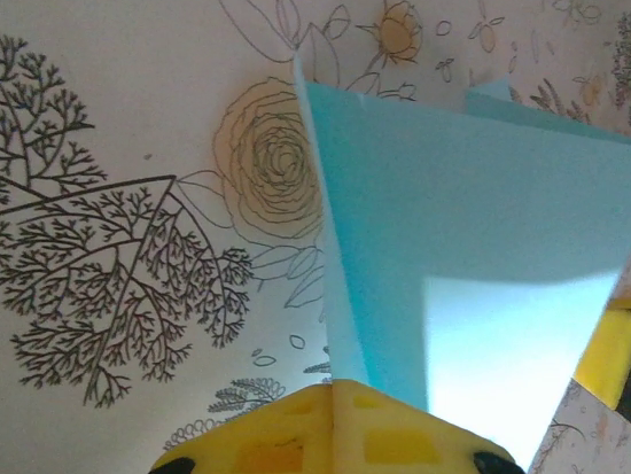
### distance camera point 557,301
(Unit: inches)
Around 5.0 in.

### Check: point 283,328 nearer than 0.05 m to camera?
no

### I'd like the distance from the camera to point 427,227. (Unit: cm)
11.8 cm.

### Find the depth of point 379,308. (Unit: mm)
Maybe 123 mm.

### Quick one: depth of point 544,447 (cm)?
Maybe 21.4 cm.

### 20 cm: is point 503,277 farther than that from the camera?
no

